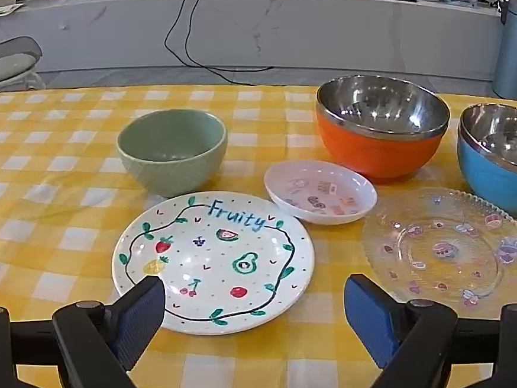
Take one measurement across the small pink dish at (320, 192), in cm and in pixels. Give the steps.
Actual span ≈ 9.4 cm
Edges: (267, 192), (377, 192)
Span in pixels = 377 − 267 = 110 px
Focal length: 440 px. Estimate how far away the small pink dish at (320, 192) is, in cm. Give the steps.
Distance = focal length × actual span / span in pixels = 440 × 9.4 / 110 = 37.6 cm
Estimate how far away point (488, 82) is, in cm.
165.2
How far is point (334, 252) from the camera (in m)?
0.326
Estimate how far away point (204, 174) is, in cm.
35.9
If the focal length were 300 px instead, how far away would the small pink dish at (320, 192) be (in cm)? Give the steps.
Distance = focal length × actual span / span in pixels = 300 × 9.4 / 110 = 25.6 cm
